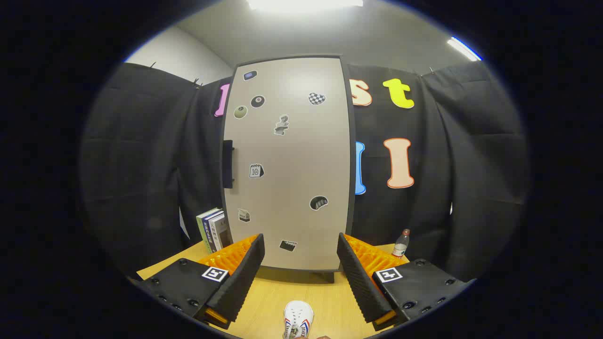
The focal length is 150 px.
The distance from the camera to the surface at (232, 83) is 40 centimeters.
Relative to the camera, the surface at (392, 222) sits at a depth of 83 centimeters.
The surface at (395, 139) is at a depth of 79 centimeters.
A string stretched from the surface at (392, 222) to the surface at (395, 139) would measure 59 centimeters.
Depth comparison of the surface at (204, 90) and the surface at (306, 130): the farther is the surface at (204, 90).
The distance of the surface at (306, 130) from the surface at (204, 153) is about 89 centimeters.
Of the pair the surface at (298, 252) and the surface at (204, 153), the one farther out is the surface at (204, 153).
